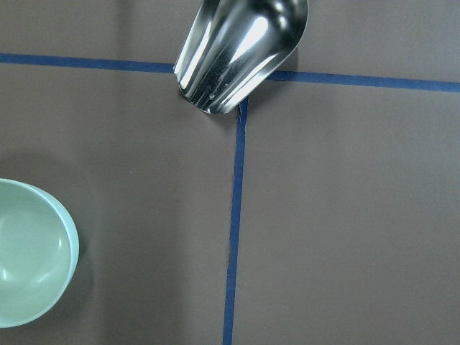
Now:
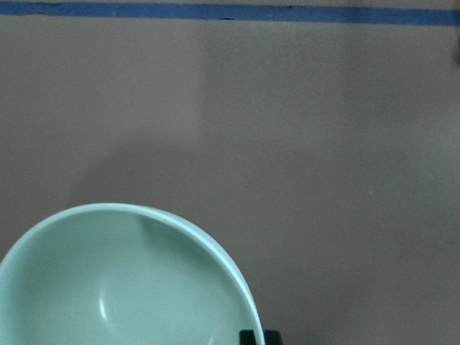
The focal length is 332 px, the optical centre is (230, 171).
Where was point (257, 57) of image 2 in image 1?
[61, 88]
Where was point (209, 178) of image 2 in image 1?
[32, 163]
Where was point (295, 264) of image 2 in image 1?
[86, 216]
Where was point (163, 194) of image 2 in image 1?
[3, 173]
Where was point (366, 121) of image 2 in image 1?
[126, 129]
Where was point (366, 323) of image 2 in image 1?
[128, 249]
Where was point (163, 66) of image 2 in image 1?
[1, 92]
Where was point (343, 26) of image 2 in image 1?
[112, 71]
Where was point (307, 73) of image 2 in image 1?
[91, 99]
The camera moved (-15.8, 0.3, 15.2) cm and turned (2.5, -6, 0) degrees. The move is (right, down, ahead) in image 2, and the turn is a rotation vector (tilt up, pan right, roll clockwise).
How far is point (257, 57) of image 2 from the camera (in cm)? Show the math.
In image 1: (61, 88)
Lens distortion: small
Corrected for the turn = (61, 88) rotated by (-2.5, 6, 0) degrees = (104, 107)
Disparity in x = 104 - 257 = -153 px
Pixels from centre = 104 - 230 = -126 px
Depth = (focal length · move right - pixels from centre · move ahead) / disparity = (332 · (-15.8) - (-126) · 15.2) / (-153) = (-5245.6 - (-1915.2)) / (-153) = -3330.4 / (-153) = 21.8 cm
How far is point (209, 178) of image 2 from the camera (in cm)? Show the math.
In image 1: (32, 163)
Lens distortion: small
Corrected for the turn = (32, 163) rotated by (-2.5, 6, 0) degrees = (77, 178)
Disparity in x = 77 - 209 = -132 px
Pixels from centre = 77 - 230 = -153 px
Depth = (focal length · move right - pixels from centre · move ahead) / disparity = (332 · (-15.8) - (-153) · 15.2) / (-132) = (-5245.6 - (-2325.6)) / (-132) = -2920 / (-132) = 22.1 cm
